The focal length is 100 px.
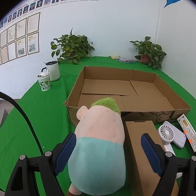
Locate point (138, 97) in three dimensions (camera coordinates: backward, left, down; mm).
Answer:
(-408, -178, -4)

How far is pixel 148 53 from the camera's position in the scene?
935mm

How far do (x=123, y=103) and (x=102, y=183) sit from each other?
12.14 inches

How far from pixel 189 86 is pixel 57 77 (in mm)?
1025

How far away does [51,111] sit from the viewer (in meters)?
0.319

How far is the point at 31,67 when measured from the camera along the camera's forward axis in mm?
1144

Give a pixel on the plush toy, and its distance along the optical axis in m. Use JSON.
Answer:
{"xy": [98, 149], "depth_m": 0.118}

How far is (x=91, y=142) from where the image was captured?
0.127 metres

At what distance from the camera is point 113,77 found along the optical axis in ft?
1.778

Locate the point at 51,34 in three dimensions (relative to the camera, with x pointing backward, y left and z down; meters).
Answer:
(-0.947, 0.604, -0.803)

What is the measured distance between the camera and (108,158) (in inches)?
4.31

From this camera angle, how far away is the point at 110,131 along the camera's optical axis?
14.4 centimetres

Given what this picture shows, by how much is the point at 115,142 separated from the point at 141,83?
485 millimetres

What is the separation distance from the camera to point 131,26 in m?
0.956

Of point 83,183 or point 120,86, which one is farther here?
point 120,86

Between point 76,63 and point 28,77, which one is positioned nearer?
point 76,63

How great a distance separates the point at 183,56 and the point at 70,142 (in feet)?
3.513

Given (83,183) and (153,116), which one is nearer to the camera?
(83,183)
